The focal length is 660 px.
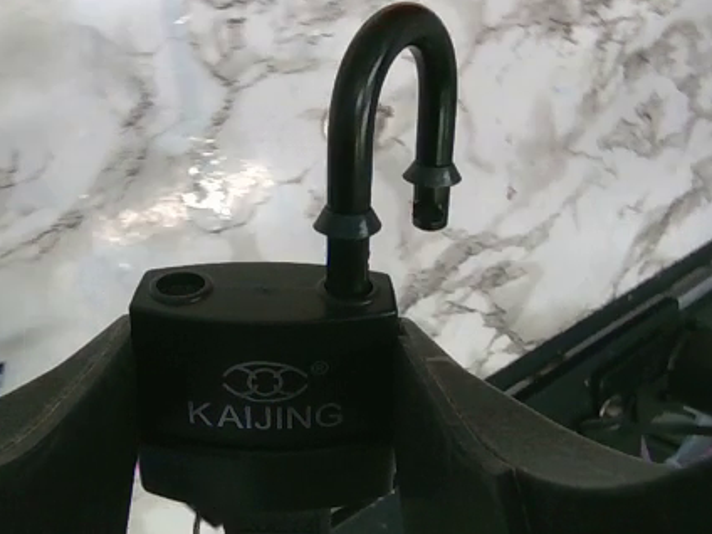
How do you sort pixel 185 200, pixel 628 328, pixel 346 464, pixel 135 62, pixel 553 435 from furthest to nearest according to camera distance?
1. pixel 628 328
2. pixel 185 200
3. pixel 135 62
4. pixel 346 464
5. pixel 553 435

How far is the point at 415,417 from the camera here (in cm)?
11.3

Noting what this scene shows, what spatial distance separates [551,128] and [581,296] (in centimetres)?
12.1

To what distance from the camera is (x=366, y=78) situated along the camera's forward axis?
116mm

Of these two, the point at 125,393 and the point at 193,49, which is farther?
the point at 193,49

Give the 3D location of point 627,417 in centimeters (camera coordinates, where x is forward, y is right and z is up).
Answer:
(50.0, 19.7, -10.9)

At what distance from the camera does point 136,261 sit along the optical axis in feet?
0.837

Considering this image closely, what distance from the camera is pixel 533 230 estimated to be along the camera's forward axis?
40.0cm

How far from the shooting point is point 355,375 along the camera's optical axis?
0.421ft

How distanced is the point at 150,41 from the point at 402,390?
0.178 m

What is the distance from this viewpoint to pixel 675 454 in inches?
22.57

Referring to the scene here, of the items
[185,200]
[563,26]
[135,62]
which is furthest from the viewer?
[563,26]

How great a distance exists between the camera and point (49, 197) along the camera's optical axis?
229mm

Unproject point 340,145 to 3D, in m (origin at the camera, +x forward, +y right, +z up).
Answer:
(0.119, -0.003, 0.022)

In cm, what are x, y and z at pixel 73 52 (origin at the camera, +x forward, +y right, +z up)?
(22.2, -10.0, 7.6)

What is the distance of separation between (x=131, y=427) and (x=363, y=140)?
6.9 centimetres

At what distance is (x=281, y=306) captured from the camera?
0.125m

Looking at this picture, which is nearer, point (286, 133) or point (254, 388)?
point (254, 388)

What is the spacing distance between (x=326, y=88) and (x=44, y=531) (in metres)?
0.238

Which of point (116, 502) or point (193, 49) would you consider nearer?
point (116, 502)

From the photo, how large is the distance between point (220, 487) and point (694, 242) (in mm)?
482

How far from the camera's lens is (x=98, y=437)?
10.3 centimetres

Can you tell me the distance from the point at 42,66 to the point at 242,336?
0.153 meters
